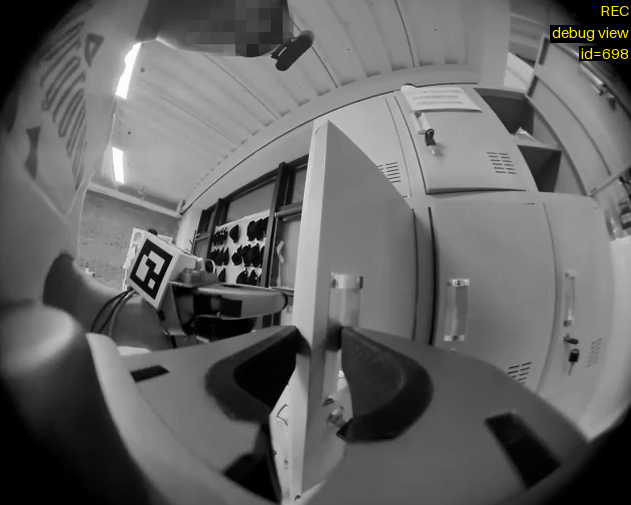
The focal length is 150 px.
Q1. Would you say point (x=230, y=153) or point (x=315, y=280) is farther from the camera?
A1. point (x=230, y=153)

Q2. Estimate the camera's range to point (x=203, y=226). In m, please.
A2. 3.05

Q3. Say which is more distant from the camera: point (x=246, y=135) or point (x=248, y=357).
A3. point (x=246, y=135)

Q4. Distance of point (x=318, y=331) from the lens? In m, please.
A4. 0.10

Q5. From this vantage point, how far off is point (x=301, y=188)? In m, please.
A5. 1.64

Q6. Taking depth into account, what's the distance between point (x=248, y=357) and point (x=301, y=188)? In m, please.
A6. 1.77

